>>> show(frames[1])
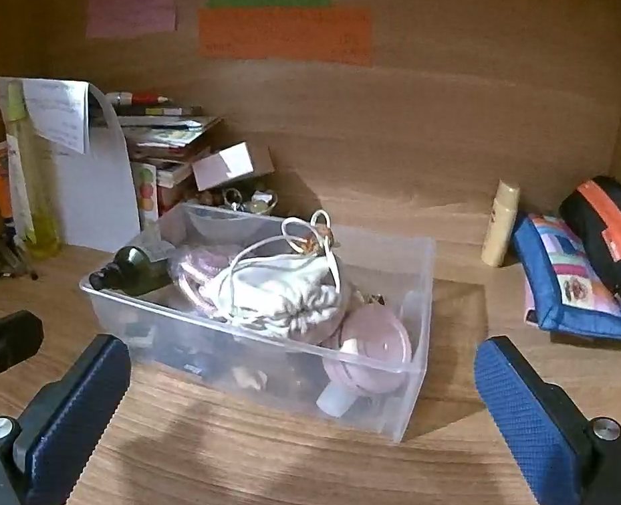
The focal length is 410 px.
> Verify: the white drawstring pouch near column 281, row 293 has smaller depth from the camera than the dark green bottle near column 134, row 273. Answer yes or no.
yes
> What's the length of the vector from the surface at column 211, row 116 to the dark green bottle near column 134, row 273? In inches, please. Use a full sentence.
In the real scene, the surface at column 211, row 116 and the dark green bottle near column 134, row 273 are separated by 10.4 inches, point to point.
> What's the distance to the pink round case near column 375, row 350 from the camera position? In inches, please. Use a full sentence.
The depth at the pink round case near column 375, row 350 is 10.0 inches.
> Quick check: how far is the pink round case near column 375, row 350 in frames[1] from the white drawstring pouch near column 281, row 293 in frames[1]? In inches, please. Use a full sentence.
The direct distance between the pink round case near column 375, row 350 in frames[1] and the white drawstring pouch near column 281, row 293 in frames[1] works out to 2.8 inches.
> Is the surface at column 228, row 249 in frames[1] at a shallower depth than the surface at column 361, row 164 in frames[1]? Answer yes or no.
yes
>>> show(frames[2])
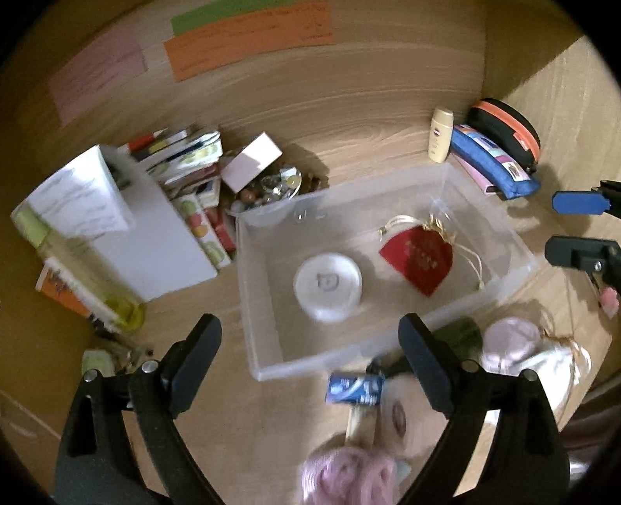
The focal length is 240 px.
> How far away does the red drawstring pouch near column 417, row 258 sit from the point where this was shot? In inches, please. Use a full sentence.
The red drawstring pouch near column 417, row 258 appears at a camera distance of 9.4 inches.
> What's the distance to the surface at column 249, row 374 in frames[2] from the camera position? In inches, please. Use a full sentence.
The surface at column 249, row 374 in frames[2] appears at a camera distance of 8.1 inches.
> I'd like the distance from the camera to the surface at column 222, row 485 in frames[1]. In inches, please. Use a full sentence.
The estimated depth of the surface at column 222, row 485 in frames[1] from the camera is 9.0 inches.
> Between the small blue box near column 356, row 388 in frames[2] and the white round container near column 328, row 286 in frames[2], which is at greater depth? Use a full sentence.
Ranking the small blue box near column 356, row 388 in frames[2] and the white round container near column 328, row 286 in frames[2] by depth, the farther comes out as the white round container.
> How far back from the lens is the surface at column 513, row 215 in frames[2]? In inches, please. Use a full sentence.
Seen from the camera, the surface at column 513, row 215 in frames[2] lies at a depth of 11.0 inches.
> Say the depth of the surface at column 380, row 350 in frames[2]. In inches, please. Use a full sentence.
The distance from the camera to the surface at column 380, row 350 in frames[2] comes out to 7.4 inches.
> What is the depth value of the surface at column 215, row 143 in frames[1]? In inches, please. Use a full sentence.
The z-distance from the camera to the surface at column 215, row 143 in frames[1] is 19.5 inches.
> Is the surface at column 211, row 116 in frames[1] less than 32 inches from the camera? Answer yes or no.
yes
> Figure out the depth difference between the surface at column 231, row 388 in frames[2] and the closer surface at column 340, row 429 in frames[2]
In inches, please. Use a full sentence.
How much farther the surface at column 231, row 388 in frames[2] is than the surface at column 340, row 429 in frames[2] from the camera: 1.3 inches.
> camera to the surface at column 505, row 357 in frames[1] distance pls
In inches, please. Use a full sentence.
The surface at column 505, row 357 in frames[1] is at a depth of 3.6 inches.
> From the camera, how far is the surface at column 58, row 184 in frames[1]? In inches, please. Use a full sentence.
The surface at column 58, row 184 in frames[1] sits 16.6 inches from the camera.
